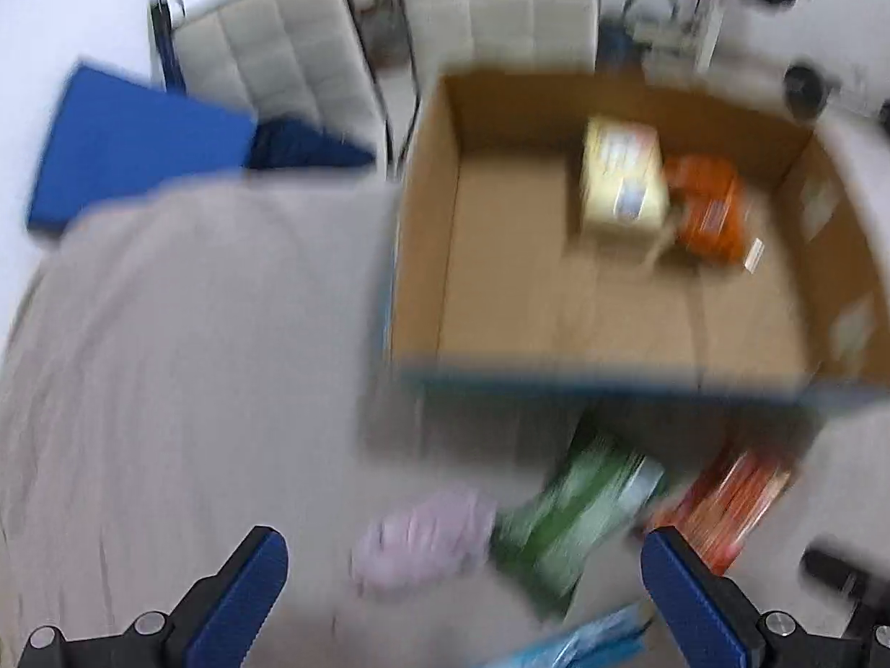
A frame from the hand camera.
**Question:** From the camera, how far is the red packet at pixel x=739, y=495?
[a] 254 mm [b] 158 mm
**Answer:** a

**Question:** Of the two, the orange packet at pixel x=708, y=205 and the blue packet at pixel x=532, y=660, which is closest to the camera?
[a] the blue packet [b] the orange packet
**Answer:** a

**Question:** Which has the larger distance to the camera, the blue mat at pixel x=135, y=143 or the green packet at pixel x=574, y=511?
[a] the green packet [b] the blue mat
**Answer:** b

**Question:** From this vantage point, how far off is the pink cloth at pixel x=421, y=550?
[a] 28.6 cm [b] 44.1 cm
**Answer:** a

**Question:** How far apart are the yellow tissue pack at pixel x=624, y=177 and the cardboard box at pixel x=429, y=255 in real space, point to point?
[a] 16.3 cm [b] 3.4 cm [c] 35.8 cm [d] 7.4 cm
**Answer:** a

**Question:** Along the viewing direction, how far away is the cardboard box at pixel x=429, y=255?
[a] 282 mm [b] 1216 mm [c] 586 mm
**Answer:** a

